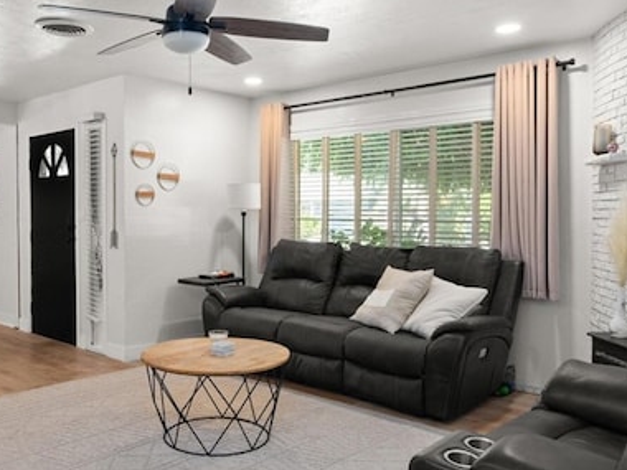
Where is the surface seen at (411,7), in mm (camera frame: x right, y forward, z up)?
(557, 3549, 1322)

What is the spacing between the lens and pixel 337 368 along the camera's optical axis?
419 cm

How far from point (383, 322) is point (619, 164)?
177 centimetres

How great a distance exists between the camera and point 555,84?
4352mm

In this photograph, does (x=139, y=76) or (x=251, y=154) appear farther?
(x=251, y=154)

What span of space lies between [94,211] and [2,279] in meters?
2.08

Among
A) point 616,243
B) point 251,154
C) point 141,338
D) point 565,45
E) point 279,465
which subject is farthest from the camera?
point 251,154

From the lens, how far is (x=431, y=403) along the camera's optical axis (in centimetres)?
377

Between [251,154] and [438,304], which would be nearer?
[438,304]

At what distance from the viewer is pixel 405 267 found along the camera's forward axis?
188 inches

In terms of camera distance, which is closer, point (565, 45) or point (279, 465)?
point (279, 465)

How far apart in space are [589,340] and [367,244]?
1.80 metres

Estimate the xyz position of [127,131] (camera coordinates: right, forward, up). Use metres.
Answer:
(-1.63, 5.07, 0.91)

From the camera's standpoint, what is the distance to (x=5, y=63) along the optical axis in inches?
176

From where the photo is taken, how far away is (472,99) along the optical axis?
4.83m

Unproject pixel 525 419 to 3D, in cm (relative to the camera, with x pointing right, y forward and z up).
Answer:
(81, 243, -71)

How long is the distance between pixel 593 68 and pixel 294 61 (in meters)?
2.09

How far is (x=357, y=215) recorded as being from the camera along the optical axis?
17.9 feet

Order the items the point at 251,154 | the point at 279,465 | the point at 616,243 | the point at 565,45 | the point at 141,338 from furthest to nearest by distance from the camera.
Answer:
the point at 251,154 → the point at 141,338 → the point at 565,45 → the point at 616,243 → the point at 279,465

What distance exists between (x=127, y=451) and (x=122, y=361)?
2.07 metres

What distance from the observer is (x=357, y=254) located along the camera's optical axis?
505 cm

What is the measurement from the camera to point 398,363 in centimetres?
386

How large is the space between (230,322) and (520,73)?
2.84m
